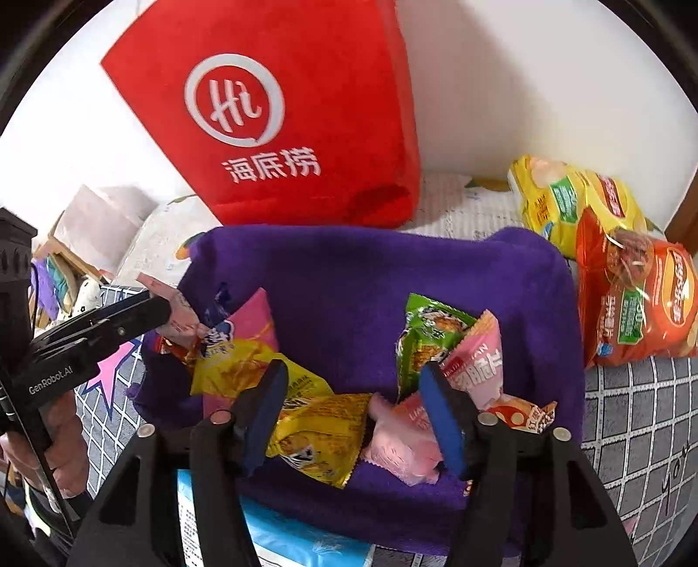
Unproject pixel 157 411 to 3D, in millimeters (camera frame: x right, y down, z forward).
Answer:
(-173, 101, 173)

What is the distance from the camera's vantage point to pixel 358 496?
0.143 m

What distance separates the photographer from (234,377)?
14.7cm

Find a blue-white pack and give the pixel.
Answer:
(296, 536)

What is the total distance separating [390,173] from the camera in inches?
7.17

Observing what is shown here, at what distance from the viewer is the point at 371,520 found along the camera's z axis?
121mm

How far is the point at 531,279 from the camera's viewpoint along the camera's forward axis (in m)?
0.162

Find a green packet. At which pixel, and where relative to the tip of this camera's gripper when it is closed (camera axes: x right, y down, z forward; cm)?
[428, 327], offset (4.0, -2.0, 1.5)

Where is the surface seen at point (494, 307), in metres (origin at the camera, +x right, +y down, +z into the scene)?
(0.102, 0.007, 0.177)

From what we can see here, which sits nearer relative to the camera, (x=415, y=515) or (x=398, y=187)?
(x=415, y=515)

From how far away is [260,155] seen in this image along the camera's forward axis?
0.601 ft

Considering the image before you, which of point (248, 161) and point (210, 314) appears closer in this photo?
point (248, 161)

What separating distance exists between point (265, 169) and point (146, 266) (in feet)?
0.929

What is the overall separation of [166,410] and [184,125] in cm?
24.7

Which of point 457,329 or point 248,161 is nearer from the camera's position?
point 457,329

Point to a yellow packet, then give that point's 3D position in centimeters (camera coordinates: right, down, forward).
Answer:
[314, 418], at (-2.0, 6.1, 12.3)

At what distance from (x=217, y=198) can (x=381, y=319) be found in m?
0.210

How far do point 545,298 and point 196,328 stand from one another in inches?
9.52

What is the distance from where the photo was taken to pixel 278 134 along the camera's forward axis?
0.161m

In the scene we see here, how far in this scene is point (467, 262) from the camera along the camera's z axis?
184mm
